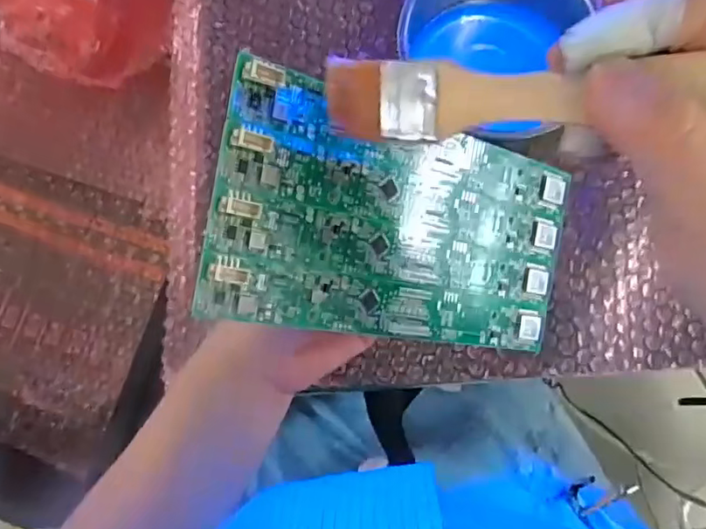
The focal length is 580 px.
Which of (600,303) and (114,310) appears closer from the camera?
(600,303)

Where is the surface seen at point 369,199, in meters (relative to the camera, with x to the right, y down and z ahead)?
(0.007, -0.029, 0.258)

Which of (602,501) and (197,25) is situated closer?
(602,501)

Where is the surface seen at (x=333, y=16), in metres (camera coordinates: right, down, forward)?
(-0.014, -0.179, 0.419)

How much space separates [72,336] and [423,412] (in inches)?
14.44

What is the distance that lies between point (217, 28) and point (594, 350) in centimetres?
34.5

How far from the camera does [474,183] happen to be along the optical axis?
11.51 inches

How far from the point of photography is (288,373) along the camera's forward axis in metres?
0.310

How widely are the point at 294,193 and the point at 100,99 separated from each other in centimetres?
46.4

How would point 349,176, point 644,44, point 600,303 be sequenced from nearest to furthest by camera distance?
1. point 644,44
2. point 349,176
3. point 600,303

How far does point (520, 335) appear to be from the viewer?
318 mm

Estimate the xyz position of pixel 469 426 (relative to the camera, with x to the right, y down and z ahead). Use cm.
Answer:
(8.6, 11.9, 42.7)

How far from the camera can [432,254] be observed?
28.1 cm

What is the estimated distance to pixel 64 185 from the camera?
2.011 ft

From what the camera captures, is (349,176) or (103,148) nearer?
(349,176)

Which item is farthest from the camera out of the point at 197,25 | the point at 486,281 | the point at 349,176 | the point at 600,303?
the point at 197,25

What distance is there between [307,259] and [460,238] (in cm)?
8.7

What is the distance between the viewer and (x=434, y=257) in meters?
0.281

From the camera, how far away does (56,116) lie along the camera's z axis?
0.618 meters

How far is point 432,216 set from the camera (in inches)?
10.96

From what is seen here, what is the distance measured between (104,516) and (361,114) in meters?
0.229

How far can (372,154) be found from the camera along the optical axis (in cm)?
25.5
